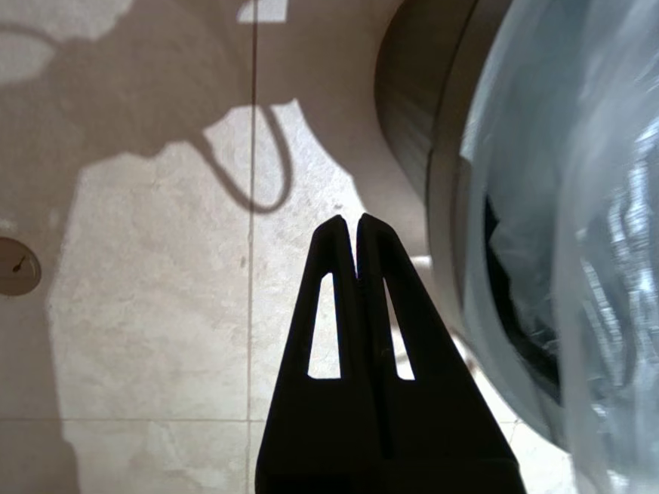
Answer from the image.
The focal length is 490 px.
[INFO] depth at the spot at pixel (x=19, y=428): 50.9 cm
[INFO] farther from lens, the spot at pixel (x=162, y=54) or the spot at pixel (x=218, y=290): The spot at pixel (x=218, y=290)
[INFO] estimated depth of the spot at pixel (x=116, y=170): 42.1 cm
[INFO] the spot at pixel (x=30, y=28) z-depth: 37.2 cm
